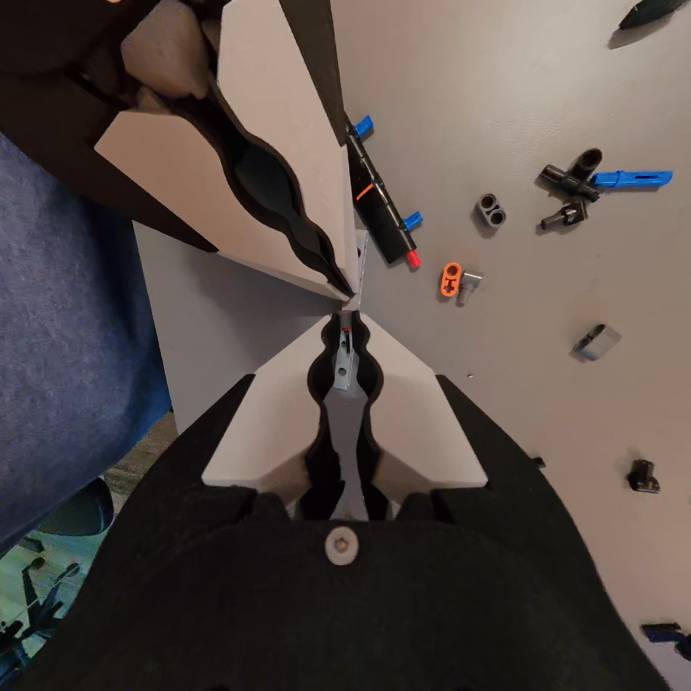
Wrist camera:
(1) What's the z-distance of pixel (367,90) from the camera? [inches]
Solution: It's 5.2 inches away.
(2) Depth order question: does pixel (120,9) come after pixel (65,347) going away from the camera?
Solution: nope
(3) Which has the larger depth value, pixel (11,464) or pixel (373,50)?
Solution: Pixel (11,464) sits farther back.
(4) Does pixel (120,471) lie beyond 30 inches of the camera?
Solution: yep
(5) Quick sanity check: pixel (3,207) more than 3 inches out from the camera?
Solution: yep
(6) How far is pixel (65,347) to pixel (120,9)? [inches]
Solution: Around 7.0 inches, point to point.
